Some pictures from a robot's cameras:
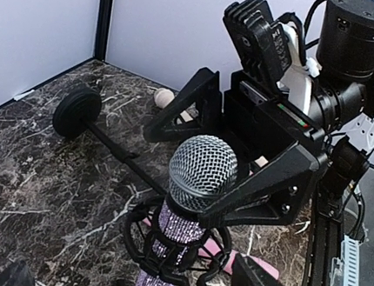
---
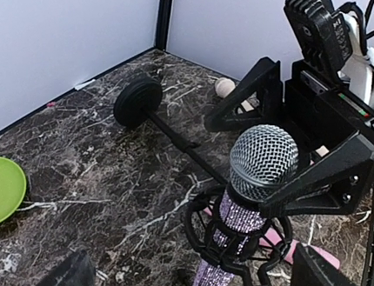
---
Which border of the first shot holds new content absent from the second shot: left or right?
right
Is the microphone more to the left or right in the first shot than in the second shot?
left
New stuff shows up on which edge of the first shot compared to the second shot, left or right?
right
